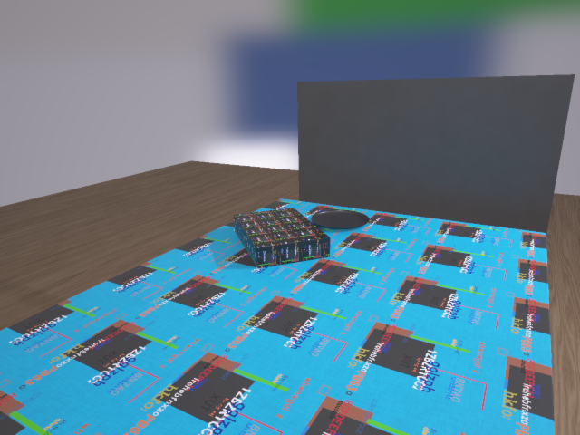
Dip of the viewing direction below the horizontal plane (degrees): 18
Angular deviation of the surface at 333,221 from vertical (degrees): 88
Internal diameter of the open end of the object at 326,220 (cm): 16
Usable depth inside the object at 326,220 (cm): 1
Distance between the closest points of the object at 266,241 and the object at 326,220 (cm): 4
